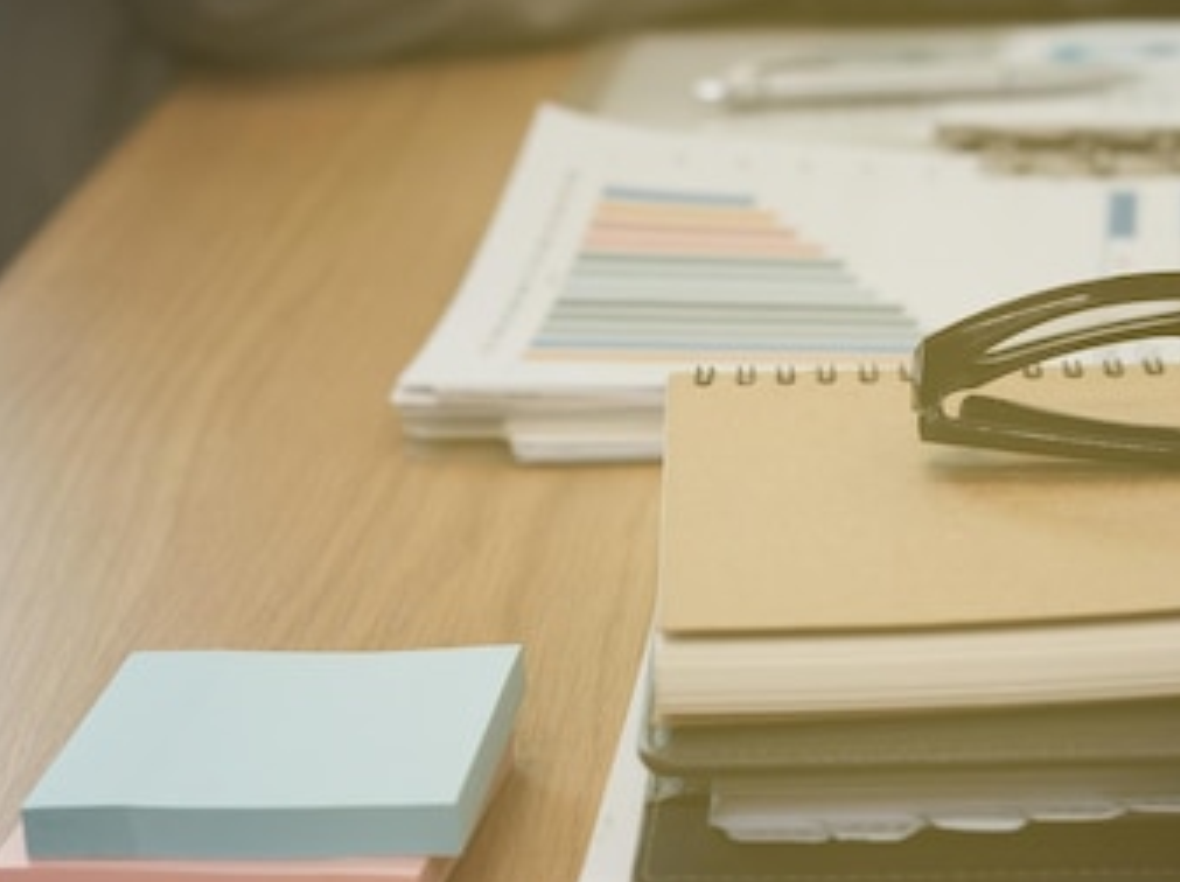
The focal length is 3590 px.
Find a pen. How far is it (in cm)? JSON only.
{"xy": [891, 78], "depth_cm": 98.4}
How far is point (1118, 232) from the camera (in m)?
0.86
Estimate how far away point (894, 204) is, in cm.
88.3
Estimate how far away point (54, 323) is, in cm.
87.5
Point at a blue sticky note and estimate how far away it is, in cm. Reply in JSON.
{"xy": [281, 757], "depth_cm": 63.5}
